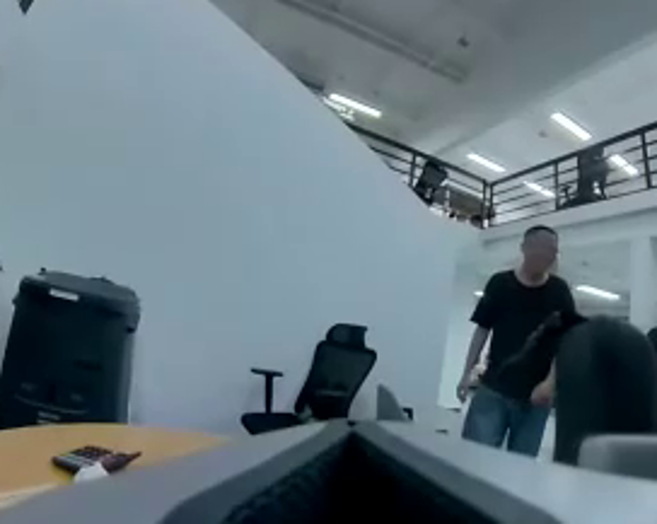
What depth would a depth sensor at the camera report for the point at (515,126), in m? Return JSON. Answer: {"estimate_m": 5.10}
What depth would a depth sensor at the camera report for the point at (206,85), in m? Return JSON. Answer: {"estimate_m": 2.25}
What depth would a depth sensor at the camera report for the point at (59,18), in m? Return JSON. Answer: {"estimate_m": 1.84}
